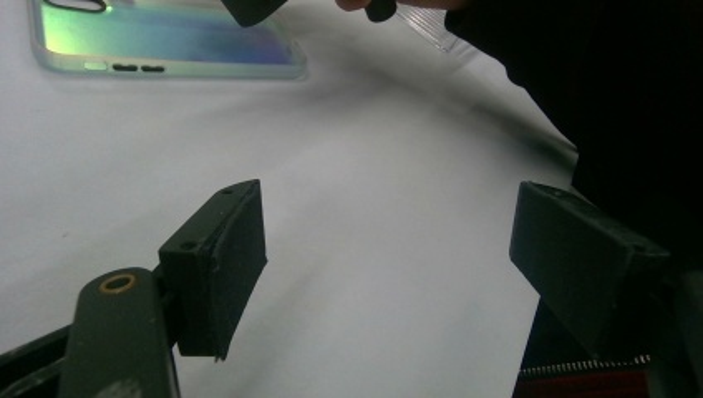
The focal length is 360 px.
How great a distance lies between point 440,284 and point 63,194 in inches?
7.05

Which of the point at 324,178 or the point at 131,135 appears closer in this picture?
the point at 131,135

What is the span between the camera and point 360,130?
24.4 centimetres

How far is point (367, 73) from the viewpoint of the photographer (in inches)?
11.34

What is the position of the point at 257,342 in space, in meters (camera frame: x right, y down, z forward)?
(-0.037, 0.057, 0.143)

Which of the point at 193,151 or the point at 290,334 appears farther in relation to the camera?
the point at 193,151

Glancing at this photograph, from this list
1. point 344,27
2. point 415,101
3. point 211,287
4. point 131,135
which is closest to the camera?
point 211,287

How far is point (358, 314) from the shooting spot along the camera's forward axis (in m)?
0.166

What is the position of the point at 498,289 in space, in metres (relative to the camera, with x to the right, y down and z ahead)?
(0.086, 0.053, 0.209)

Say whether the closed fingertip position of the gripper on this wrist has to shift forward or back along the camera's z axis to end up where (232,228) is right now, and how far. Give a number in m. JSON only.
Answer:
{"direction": "back", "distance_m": 0.036}

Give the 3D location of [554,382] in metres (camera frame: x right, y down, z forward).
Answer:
(0.116, 0.105, 0.205)

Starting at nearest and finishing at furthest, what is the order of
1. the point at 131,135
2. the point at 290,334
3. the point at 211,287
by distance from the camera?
the point at 211,287 → the point at 290,334 → the point at 131,135

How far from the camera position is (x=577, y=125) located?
0.937 feet

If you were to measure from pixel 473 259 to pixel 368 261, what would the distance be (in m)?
0.071

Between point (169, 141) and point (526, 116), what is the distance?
0.325m

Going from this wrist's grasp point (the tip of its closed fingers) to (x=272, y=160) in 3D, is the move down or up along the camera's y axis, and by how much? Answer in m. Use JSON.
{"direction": "up", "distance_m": 0.024}

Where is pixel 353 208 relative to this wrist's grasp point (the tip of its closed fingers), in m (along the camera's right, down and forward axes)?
(-0.009, 0.003, 0.091)

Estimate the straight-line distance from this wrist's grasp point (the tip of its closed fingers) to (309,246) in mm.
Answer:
75

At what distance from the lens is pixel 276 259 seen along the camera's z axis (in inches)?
6.54

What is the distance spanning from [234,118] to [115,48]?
0.249 feet

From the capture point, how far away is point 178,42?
0.223m

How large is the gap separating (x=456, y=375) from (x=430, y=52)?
0.973 ft

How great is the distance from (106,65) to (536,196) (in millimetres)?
215

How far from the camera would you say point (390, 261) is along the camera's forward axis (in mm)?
191

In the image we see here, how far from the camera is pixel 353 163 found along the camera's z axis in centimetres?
22.3

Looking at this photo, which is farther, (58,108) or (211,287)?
(58,108)

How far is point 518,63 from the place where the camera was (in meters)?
0.281
